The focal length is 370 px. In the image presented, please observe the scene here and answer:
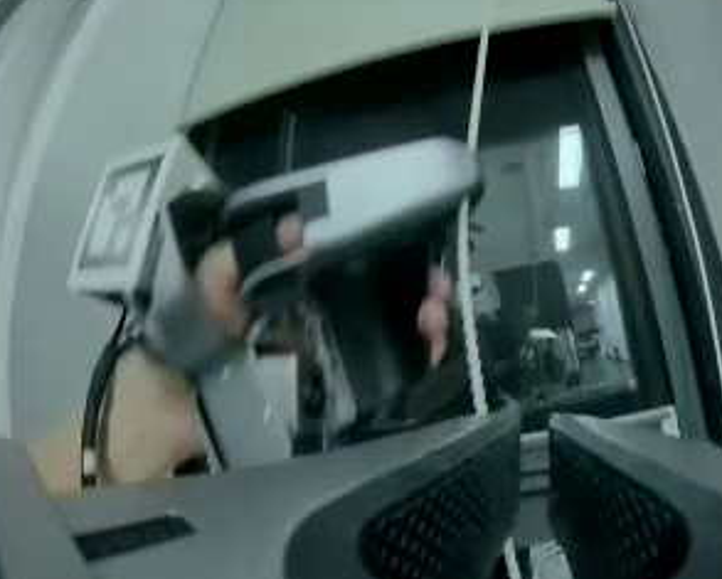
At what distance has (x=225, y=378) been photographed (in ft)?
0.524

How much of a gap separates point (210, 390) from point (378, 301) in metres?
0.085

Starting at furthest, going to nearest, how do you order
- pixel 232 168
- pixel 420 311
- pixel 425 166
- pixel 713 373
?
pixel 232 168
pixel 713 373
pixel 420 311
pixel 425 166

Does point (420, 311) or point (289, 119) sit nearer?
point (420, 311)

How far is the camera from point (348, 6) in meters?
0.532

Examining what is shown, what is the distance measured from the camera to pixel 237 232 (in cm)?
17.0

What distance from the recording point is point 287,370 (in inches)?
6.21

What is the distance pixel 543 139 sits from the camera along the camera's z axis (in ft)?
1.418

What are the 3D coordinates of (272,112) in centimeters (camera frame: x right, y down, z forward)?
(-17.8, -31.0, 66.9)

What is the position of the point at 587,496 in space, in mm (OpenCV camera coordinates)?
(51, 55, 78)

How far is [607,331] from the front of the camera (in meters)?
0.374

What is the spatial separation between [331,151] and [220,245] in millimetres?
470

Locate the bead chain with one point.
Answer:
(479, 82)

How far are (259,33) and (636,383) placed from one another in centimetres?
80.9

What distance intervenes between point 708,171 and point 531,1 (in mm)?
355

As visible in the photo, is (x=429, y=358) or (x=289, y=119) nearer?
(x=429, y=358)

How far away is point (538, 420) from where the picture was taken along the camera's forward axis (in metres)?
0.404

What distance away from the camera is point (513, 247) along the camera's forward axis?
1.441ft
